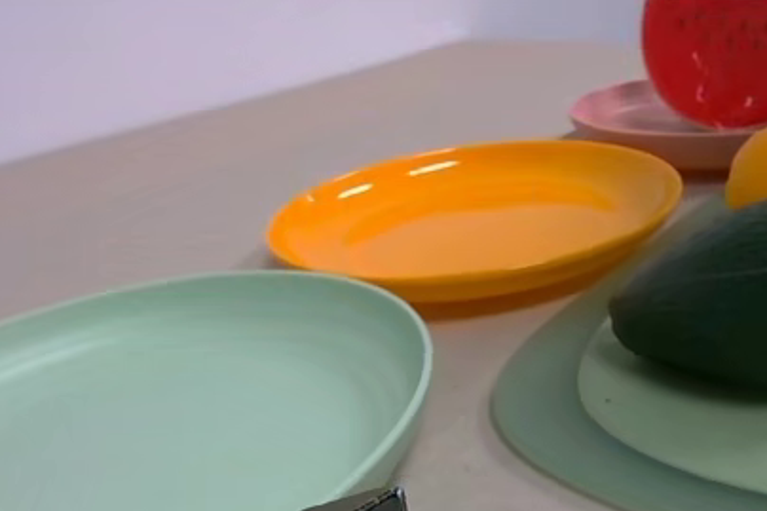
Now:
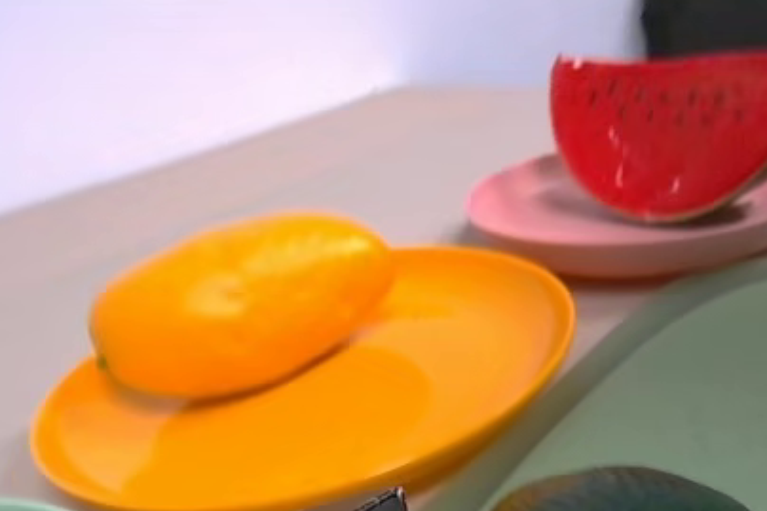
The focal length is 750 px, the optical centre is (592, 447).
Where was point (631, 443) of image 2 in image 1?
hidden
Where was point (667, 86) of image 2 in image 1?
[747, 16]
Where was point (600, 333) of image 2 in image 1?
[692, 207]
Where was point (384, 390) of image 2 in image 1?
[525, 231]
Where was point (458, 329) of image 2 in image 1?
[577, 196]
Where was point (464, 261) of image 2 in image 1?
[574, 150]
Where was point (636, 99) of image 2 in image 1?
[720, 27]
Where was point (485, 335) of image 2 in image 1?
[601, 199]
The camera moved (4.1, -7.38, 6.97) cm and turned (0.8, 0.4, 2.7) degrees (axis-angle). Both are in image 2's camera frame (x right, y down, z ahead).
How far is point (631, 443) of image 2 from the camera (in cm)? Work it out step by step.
Match in image 1: hidden, so can't triangulate
Depth by eye ≈ 23.9 cm
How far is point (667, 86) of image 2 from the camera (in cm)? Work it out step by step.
Match in image 1: (747, 16)
Lens distortion: too large to triangulate
Depth by eye ≈ 39.4 cm
